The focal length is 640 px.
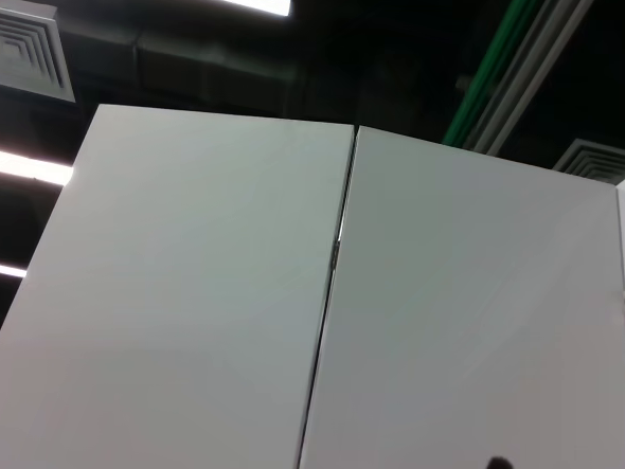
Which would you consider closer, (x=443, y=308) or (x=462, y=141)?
(x=443, y=308)

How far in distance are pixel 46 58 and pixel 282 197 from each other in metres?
2.462

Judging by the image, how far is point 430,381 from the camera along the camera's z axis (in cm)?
76.2

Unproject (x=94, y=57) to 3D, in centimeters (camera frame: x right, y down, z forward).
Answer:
(-99.1, -80.6, 297.8)

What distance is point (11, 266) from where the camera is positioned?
4.659 meters

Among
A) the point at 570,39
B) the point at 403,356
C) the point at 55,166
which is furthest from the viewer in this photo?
the point at 55,166

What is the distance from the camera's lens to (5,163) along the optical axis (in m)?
3.754

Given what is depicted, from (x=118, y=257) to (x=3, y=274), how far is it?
4345 mm

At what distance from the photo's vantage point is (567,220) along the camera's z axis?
920mm

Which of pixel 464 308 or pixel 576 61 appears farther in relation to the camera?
pixel 576 61

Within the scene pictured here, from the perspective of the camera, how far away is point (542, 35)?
95.63 inches

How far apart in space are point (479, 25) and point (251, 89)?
1.079 metres

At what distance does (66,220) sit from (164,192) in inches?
5.27

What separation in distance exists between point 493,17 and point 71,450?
2.494m

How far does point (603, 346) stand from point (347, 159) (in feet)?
1.390

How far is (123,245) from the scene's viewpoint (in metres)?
0.858

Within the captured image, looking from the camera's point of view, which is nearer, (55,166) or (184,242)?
(184,242)

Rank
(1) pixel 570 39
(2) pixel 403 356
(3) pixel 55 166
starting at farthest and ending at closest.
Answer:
(3) pixel 55 166, (1) pixel 570 39, (2) pixel 403 356

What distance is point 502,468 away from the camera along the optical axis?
0.724 m

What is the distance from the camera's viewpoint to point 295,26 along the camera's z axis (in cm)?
281.6

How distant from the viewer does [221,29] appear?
9.316ft

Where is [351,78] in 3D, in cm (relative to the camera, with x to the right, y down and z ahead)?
(18.1, -72.9, 301.4)

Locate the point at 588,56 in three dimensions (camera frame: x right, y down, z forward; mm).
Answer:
(1078, -695, 2519)
